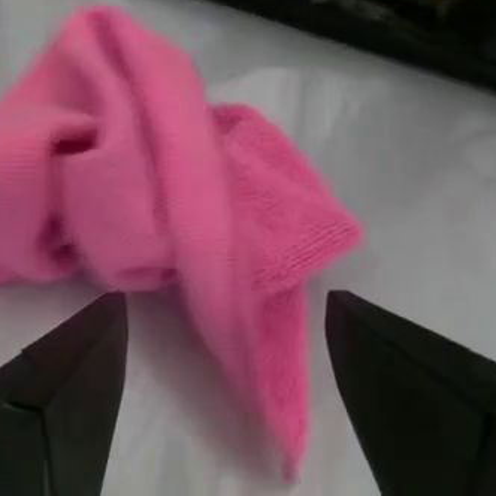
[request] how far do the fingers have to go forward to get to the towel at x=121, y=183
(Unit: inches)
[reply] 1.7 inches
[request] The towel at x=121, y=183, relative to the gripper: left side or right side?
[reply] Left
